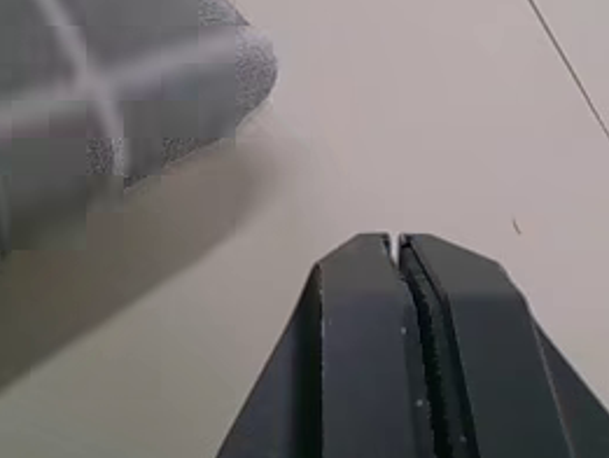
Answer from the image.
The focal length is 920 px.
<question>How far would I have to move to get from point (187,17) to point (274,164) in a straight line in inches?</question>
<answer>1.2 inches</answer>
<question>At what distance from the camera does point (274,164) appear in inches?</question>
<answer>5.3 inches</answer>
<question>Distance of point (337,370) from camera < 6.5 inches?</question>
<answer>yes</answer>
